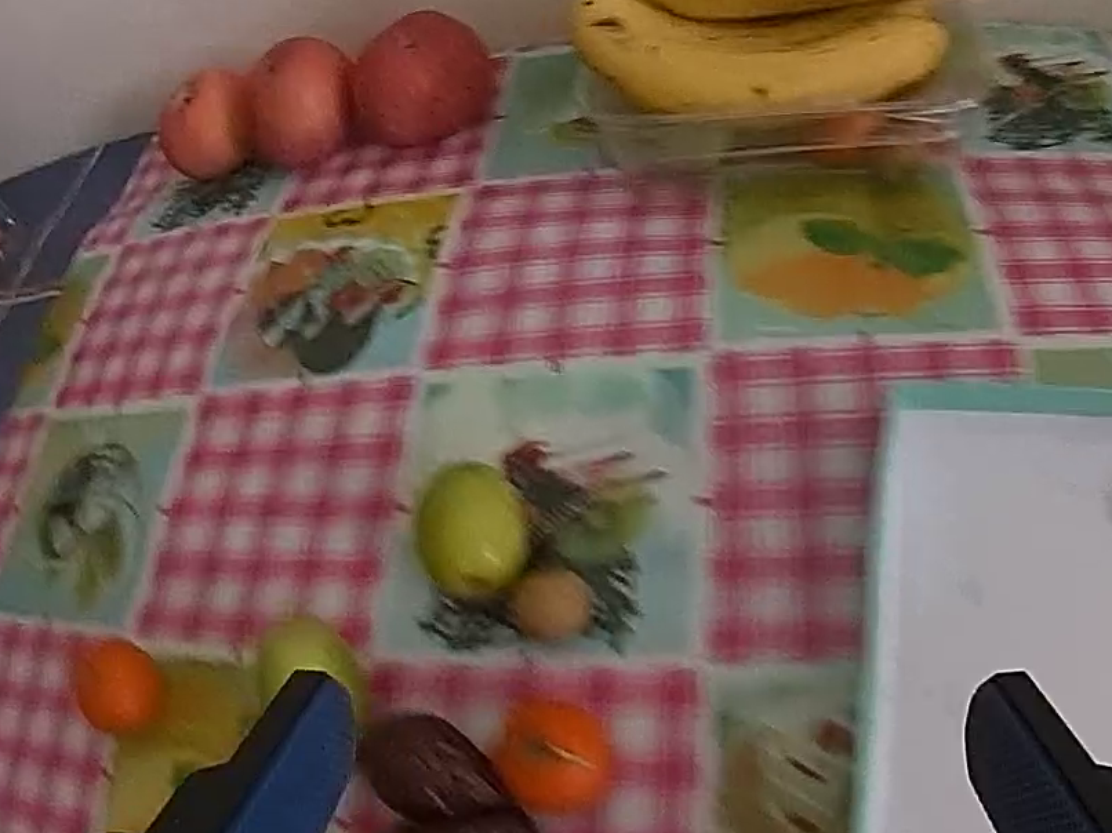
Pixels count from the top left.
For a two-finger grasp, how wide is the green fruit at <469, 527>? 3.9 cm
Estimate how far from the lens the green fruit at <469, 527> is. 27.8 cm
